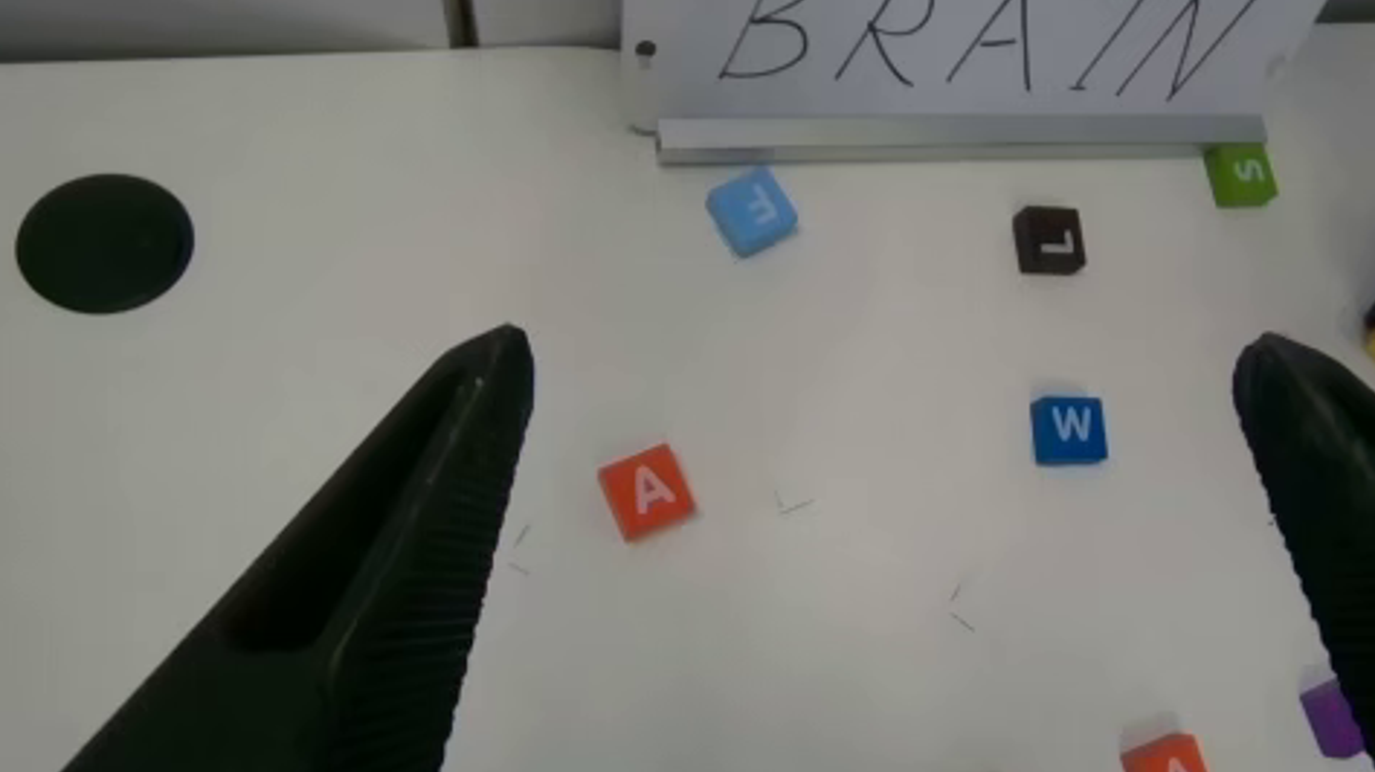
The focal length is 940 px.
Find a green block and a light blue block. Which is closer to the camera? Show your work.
Green block: at (1243, 181), depth ≈ 49.4 cm
Light blue block: at (746, 204), depth ≈ 41.6 cm
Depths: 41.6 < 49.4
Closer: light blue block
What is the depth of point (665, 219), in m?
0.422
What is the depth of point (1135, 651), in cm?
42.3
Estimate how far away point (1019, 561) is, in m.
0.420
